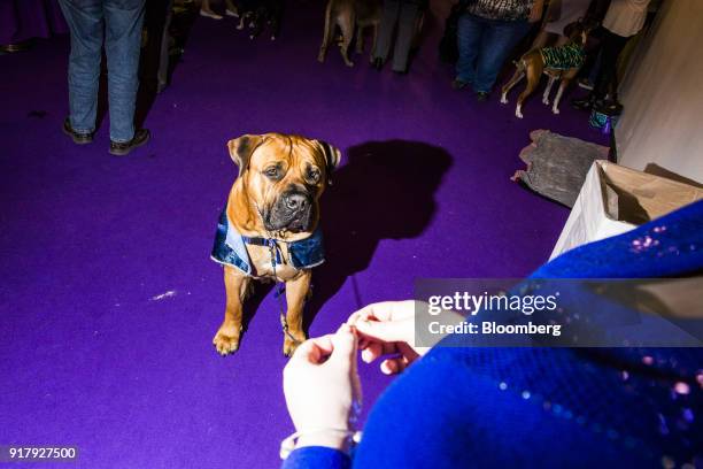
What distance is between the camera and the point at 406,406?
56 cm

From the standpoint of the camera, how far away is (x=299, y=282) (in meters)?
2.20

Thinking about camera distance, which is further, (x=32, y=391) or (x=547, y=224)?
(x=547, y=224)

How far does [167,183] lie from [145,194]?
198mm

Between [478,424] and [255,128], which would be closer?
[478,424]

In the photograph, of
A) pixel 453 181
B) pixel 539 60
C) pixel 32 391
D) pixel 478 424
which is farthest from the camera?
pixel 539 60

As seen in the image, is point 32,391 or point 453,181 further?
point 453,181

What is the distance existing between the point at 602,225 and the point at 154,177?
3008 millimetres

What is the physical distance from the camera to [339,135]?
173 inches

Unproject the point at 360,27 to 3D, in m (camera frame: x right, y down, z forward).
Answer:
(0.11, -2.64, 5.82)

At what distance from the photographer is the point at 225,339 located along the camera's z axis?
2.39 meters

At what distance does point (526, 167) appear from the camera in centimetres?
444

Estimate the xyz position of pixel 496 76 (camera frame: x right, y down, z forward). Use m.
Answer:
(1.77, -1.93, 5.58)

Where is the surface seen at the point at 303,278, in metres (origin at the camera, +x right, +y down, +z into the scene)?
(-0.23, 0.21, 2.20)

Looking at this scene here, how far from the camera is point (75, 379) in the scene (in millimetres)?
2182

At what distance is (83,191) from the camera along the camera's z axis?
3.21 meters

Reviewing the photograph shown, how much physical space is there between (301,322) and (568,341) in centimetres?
193

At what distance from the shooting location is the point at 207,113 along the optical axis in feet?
14.3

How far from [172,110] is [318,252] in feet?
9.57

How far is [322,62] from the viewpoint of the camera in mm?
5734

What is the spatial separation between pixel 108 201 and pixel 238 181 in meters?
1.62

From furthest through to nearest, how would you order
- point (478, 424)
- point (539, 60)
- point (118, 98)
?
1. point (539, 60)
2. point (118, 98)
3. point (478, 424)

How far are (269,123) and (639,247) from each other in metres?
4.05
